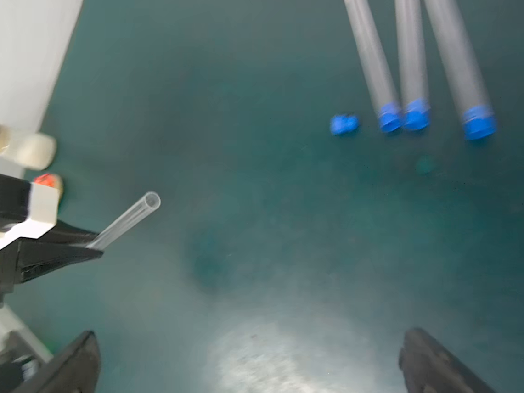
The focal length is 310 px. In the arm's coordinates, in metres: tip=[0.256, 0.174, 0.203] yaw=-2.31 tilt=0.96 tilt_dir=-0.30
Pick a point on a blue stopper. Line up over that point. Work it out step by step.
Blue stopper: pixel (479, 121)
Spot straight below the gripper: (374, 321)
Gap right in the picture ≈ 0.096 m
Gap up in the picture ≈ 0.134 m
Picture right, in the arm's axes = (cos(yaw), sin(yaw)) = (cos(-2.31), sin(-2.31)) = (-0.674, -0.739)
Picture up, in the arm's axes = (-sin(yaw), cos(yaw)) = (0.739, -0.674)
Move = gap right * picture right + gap up * picture up = 0.096 * (-0.674, -0.739) + 0.134 * (0.739, -0.674) = (0.034, -0.161) m
New position = tip + move = (0.256, 0.174) + (0.034, -0.161) = (0.290, 0.013) m
Distance to move = sqrt(0.034^2 + (-0.161)^2) = 0.165 m
Already lined up (within 0.02 m)? 0.165 >= 0.02, so no
